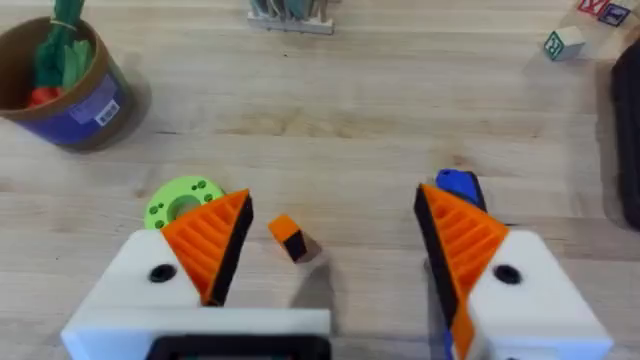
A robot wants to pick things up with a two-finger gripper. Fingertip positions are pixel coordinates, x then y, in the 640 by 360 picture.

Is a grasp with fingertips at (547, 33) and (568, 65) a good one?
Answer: Yes

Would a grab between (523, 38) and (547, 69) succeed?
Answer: No

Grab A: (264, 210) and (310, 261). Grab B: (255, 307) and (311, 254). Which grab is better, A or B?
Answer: A

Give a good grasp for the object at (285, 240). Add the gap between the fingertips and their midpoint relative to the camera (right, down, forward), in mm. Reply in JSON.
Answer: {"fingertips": [[268, 249], [304, 221]], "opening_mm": 43, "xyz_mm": [-35, 56, 343]}

